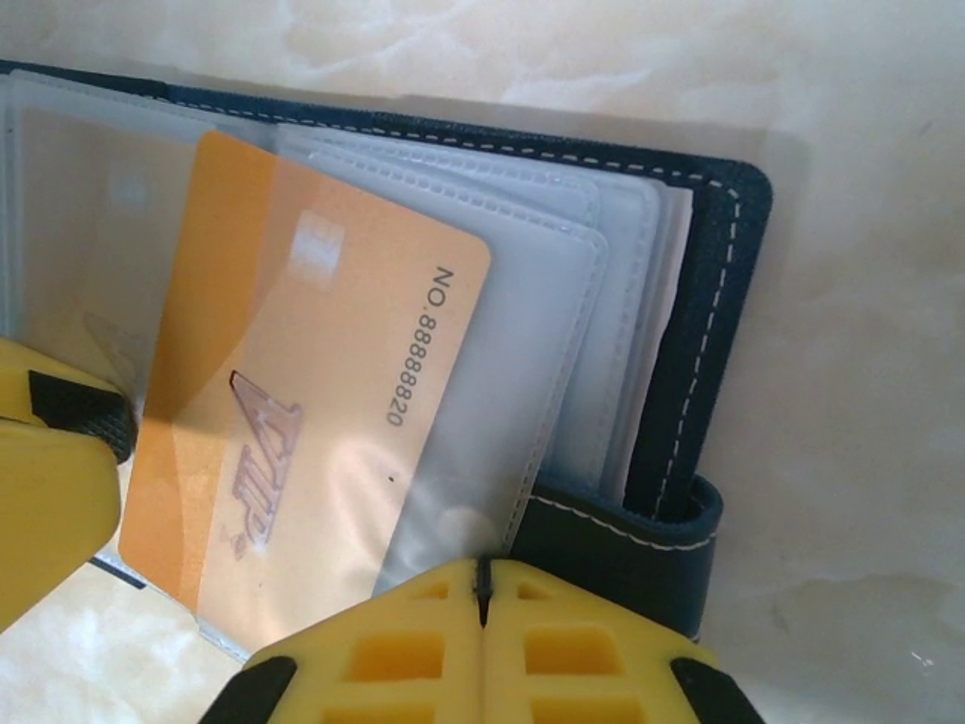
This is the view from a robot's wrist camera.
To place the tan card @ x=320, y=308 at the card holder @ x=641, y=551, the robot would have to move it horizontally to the right in the image.
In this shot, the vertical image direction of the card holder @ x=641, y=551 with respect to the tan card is down.
